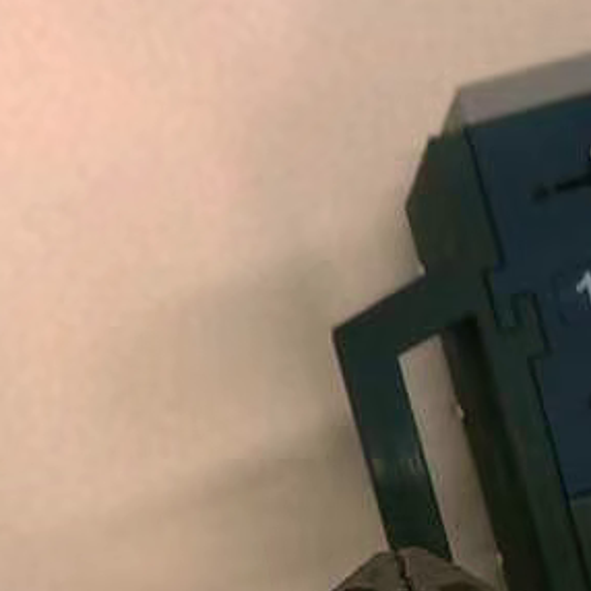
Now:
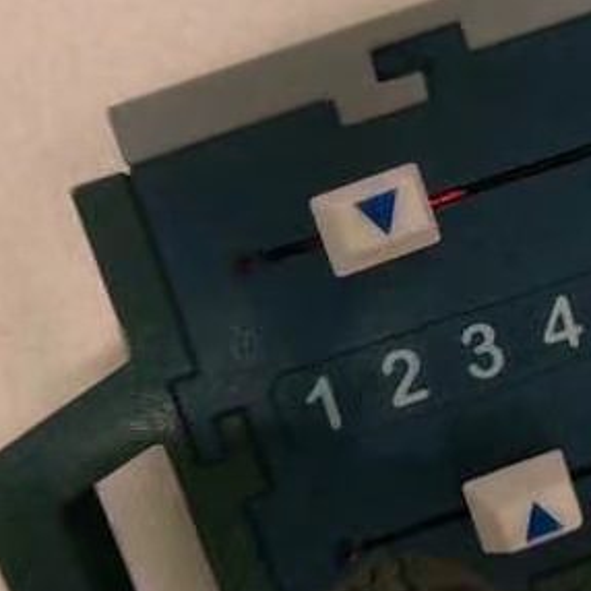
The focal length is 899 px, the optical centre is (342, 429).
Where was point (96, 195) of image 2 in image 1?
[443, 143]
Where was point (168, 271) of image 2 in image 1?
[488, 195]
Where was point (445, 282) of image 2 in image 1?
out of view
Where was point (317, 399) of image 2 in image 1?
[583, 288]
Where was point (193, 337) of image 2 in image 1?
[501, 241]
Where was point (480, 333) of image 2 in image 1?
out of view
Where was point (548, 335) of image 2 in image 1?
out of view
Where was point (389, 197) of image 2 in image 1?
out of view
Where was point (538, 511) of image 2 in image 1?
out of view
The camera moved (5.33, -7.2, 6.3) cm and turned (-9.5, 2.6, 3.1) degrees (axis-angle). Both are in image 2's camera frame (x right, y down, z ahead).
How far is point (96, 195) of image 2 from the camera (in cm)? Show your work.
Same point in image 1: (443, 143)
Lens distortion: small
With the camera's turn undone = (443, 143) rotated by (9.5, -2.6, -3.1) degrees = (387, -35)
Parallax in x = 387 - 96 = 291 px
Pixels from centre = 387 - 342 = 45 px
Depth = (focal length * move right - pixels from centre * move ahead) / parallax = (899 * 5.33 - 45 * 6.3) / 291 = (4791.67 - 283.5) / 291 = 4508.17 / 291 = 15.5 cm
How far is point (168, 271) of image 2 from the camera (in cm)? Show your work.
Same point in image 1: (488, 195)
Lens distortion: small
With the camera's turn undone = (488, 195) rotated by (9.5, -2.6, -3.1) degrees = (436, 22)
Parallax in x = 436 - 168 = 268 px
Pixels from centre = 436 - 342 = 94 px
Depth = (focal length * move right - pixels from centre * move ahead) / parallax = (899 * 5.33 - 94 * 6.3) / 268 = (4791.67 - 592.2) / 268 = 4199.47 / 268 = 15.7 cm
